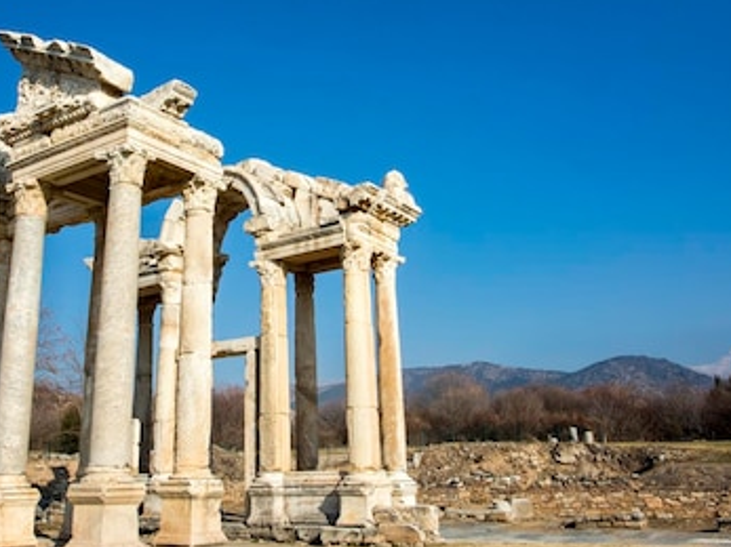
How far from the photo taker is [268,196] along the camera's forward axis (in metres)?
21.6

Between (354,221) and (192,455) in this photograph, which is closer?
(192,455)

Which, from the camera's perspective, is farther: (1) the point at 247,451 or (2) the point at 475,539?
(1) the point at 247,451

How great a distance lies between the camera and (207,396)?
48.2ft

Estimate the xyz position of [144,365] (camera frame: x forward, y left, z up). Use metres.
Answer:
(24.07, 7.07, -2.90)

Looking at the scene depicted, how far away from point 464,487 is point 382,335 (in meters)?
16.3

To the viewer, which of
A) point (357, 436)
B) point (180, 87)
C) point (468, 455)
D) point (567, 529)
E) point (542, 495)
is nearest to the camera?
point (180, 87)

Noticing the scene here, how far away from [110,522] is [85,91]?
787cm

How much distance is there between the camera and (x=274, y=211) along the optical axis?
21.3 meters

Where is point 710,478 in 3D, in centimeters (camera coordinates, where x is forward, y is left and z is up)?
(3265, -1383, -818)

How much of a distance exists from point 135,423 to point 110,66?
43.6ft

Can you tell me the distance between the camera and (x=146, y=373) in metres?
24.0

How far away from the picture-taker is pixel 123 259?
12.9m

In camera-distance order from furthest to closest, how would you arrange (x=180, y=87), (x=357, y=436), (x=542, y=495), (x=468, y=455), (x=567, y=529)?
(x=468, y=455) → (x=542, y=495) → (x=567, y=529) → (x=357, y=436) → (x=180, y=87)

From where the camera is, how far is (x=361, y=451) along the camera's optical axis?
61.4 feet

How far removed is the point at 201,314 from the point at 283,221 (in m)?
7.27

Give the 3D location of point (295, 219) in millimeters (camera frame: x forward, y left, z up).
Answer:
(21482, 2008, 1544)

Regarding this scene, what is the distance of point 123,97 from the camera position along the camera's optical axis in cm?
1356

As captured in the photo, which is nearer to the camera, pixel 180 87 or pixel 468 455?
pixel 180 87

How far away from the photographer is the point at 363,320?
19947mm

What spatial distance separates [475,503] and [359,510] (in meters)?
15.2

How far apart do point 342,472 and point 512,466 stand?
2584 cm

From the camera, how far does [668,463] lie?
38.8 metres
